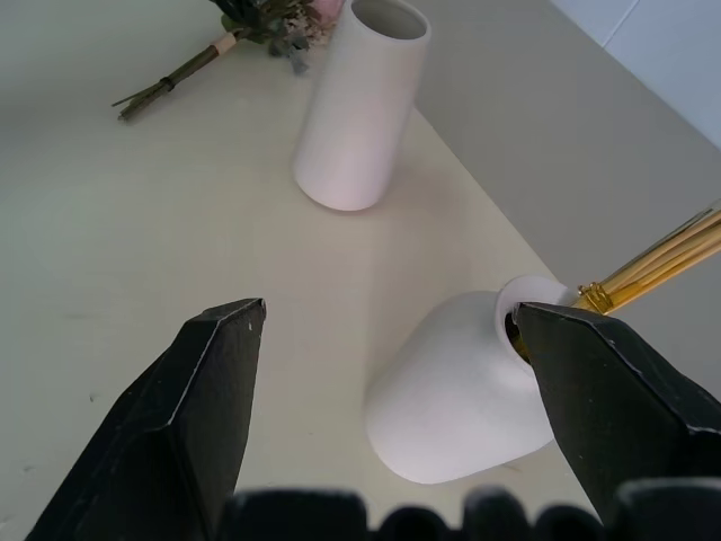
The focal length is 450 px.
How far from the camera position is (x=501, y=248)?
0.408 m

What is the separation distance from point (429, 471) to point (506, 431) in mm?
79

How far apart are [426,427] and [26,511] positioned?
0.196m

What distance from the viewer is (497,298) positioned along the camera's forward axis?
0.186m

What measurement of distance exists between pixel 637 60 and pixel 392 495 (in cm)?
66.2

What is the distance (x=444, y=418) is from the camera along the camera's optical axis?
20.3cm

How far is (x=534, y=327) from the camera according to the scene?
0.322 ft

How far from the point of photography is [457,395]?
191mm

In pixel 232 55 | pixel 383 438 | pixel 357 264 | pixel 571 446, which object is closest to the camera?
pixel 571 446

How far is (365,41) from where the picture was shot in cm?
25.6

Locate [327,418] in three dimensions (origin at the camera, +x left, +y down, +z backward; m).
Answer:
(0.017, 0.092, -0.275)

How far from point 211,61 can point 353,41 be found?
0.212m

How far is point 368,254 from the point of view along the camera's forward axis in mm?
358

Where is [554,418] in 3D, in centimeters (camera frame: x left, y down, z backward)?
(-4.0, 3.0, -8.8)

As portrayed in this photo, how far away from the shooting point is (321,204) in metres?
0.370

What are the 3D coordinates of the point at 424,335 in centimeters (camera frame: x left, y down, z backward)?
(-3.3, 3.1, -21.3)

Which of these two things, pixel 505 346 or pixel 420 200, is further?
pixel 420 200

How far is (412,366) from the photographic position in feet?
0.707

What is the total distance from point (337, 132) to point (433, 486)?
0.236 metres

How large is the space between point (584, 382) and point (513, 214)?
38.7 centimetres

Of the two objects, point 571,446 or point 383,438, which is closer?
point 571,446

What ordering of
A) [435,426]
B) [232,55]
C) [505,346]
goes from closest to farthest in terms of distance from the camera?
1. [505,346]
2. [435,426]
3. [232,55]

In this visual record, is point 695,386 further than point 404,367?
No
